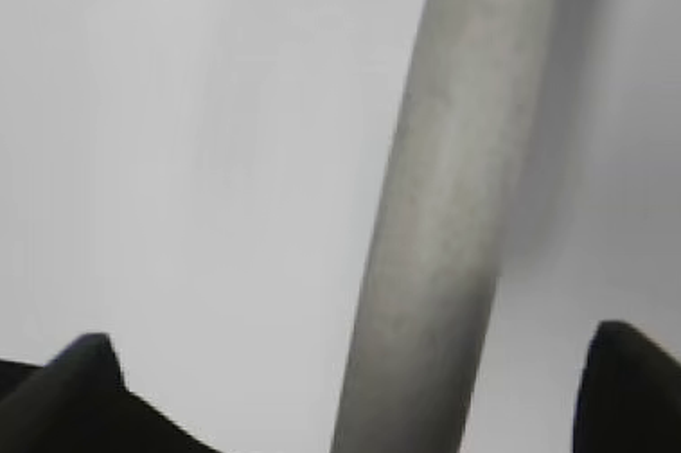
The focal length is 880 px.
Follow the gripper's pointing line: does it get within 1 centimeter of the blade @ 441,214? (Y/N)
N.

